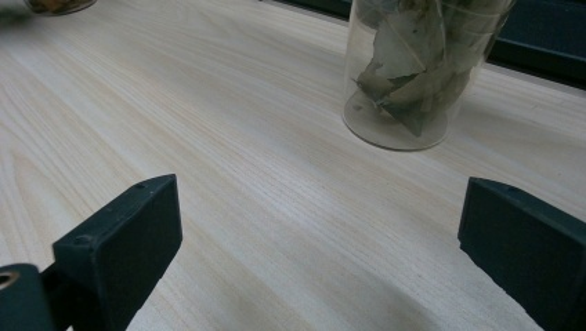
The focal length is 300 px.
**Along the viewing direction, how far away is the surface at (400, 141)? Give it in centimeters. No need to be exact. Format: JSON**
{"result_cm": 16}

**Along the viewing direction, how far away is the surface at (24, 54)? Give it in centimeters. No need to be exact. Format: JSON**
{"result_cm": 25}

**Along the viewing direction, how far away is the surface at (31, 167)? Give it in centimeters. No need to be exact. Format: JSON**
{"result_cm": 16}

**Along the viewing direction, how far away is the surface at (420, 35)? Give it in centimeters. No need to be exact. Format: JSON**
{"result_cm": 12}

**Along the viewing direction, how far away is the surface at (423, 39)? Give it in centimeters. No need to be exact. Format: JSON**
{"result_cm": 12}

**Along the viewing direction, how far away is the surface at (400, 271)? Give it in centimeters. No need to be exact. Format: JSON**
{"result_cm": 12}

